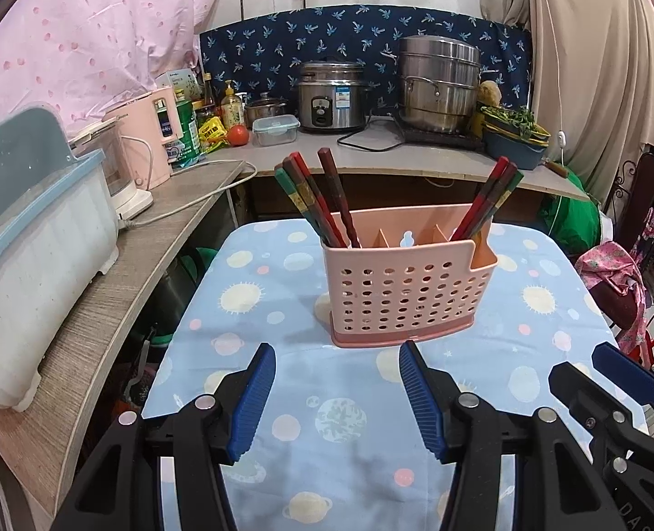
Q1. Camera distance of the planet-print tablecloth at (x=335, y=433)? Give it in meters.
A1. I'd estimate 0.242 meters.

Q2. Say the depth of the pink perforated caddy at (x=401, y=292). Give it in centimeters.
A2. Close to 26.3 centimeters.

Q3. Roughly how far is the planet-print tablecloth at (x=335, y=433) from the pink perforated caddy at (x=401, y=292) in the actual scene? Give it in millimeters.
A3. Approximately 156 millimeters.

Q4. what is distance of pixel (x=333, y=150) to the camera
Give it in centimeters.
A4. Roughly 75.4 centimeters.

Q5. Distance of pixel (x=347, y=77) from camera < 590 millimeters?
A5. No

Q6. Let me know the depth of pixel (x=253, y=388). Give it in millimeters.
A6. Close to 90 millimeters.

